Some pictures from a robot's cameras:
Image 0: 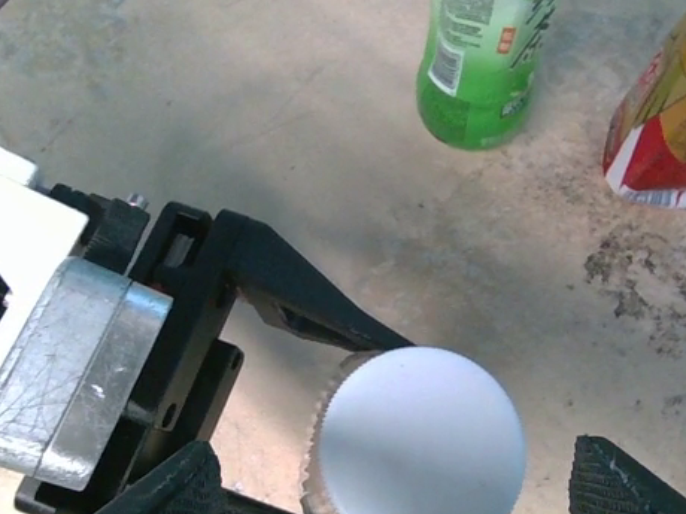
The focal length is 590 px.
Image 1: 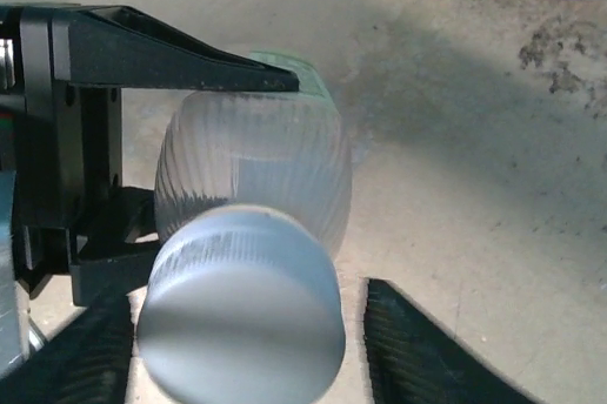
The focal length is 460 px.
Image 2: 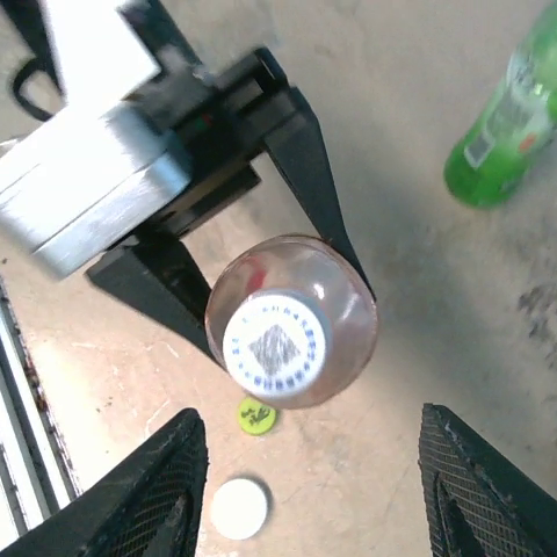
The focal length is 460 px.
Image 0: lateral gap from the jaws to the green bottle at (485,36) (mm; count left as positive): -40
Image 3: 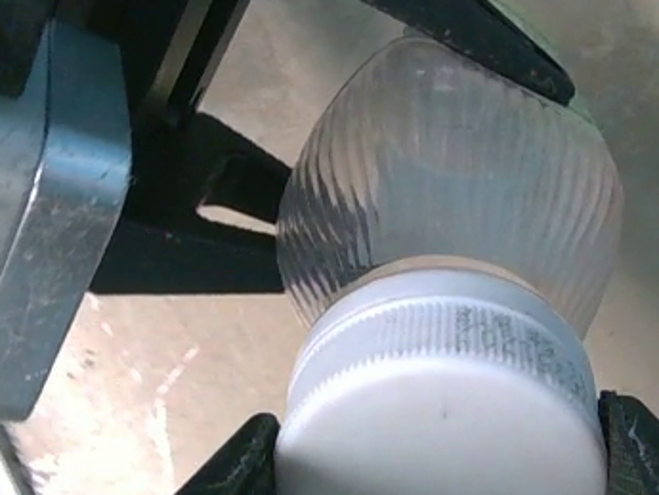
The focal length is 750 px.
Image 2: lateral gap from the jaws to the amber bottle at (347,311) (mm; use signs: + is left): -12
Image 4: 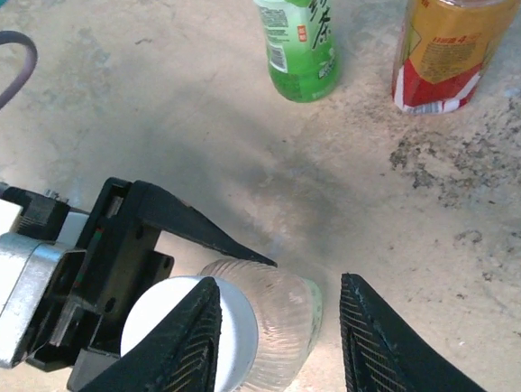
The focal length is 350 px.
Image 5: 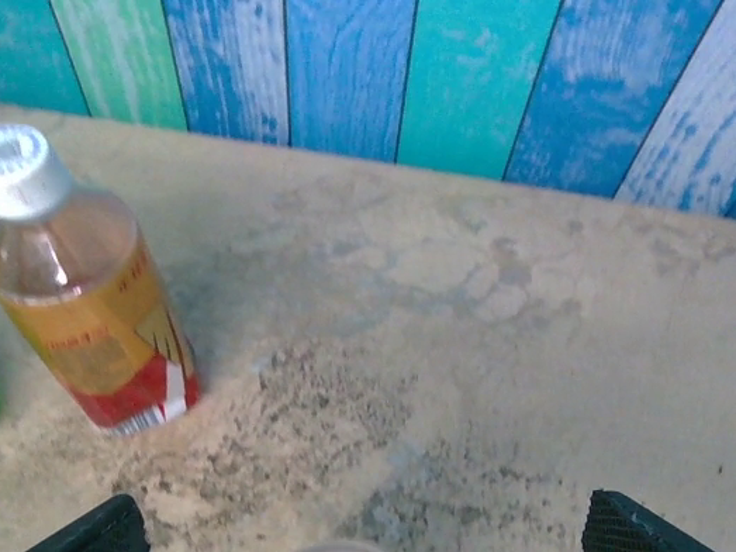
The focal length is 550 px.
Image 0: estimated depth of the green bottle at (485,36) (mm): 267
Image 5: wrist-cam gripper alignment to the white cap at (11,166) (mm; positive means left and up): (122, 37)
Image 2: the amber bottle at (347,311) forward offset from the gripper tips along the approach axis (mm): 67
